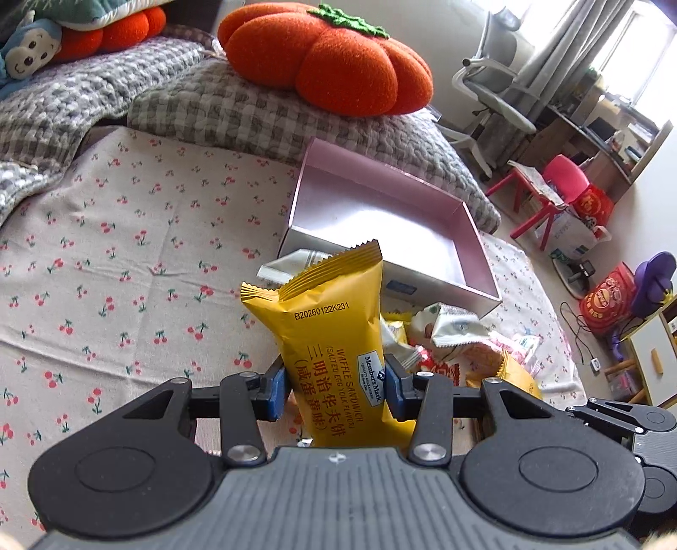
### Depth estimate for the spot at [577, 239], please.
That's 1.340 meters.

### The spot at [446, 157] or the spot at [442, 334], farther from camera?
The more distant is the spot at [446, 157].

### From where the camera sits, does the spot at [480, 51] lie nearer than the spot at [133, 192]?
No

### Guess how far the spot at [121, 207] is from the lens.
0.264 meters.

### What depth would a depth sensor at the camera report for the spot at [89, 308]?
About 0.196 meters from the camera.

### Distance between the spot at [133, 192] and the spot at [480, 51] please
Straight line: 1.917 meters.

